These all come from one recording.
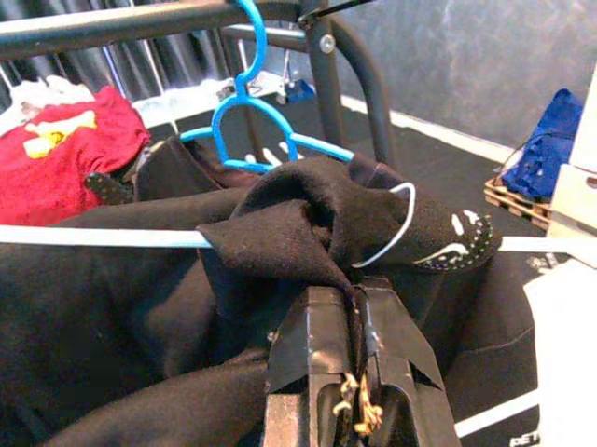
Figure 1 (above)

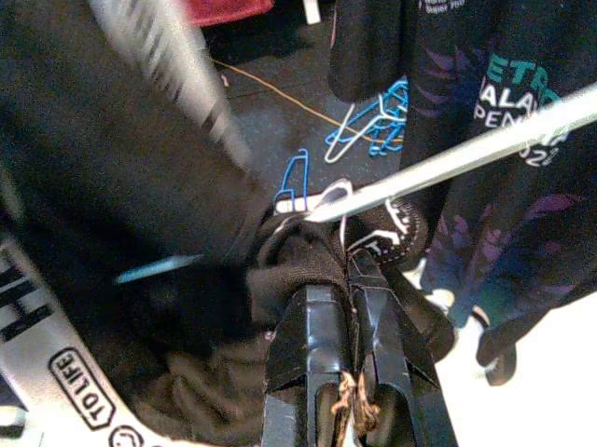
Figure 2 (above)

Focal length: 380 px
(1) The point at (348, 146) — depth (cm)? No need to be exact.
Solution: 91 centimeters
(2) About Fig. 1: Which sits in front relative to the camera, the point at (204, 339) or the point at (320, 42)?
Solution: The point at (204, 339)
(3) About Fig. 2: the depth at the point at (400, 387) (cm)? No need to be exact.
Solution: 6 centimeters
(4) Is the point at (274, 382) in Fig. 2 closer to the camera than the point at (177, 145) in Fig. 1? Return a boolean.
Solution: True
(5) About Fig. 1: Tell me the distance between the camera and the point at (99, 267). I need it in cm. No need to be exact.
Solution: 15 centimeters
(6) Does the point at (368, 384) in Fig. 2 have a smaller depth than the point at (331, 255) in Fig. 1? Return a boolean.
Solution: True
